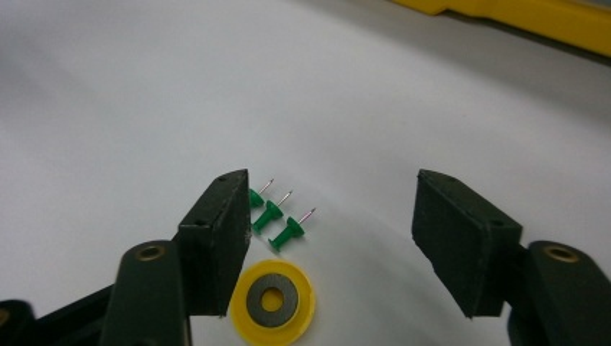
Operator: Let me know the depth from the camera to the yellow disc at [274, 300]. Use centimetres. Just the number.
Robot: 10.8
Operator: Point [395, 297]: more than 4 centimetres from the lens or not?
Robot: yes
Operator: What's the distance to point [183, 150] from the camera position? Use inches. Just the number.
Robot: 6.0
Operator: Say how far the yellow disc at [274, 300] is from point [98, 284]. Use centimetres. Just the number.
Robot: 6.9
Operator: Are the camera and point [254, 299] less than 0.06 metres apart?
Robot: no
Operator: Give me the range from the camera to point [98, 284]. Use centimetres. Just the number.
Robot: 11.9
